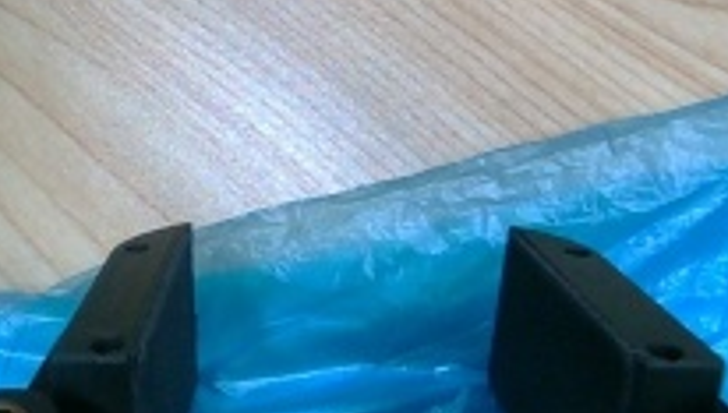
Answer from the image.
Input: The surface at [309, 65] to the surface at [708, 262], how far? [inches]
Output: approx. 2.8 in
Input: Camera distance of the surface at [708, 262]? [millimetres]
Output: approx. 122 mm
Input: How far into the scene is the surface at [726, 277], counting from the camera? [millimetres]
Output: approx. 122 mm
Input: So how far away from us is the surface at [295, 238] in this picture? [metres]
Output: approx. 0.117 m
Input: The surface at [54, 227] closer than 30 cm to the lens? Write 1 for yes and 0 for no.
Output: 1
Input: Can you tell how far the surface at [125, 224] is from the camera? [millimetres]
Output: approx. 115 mm
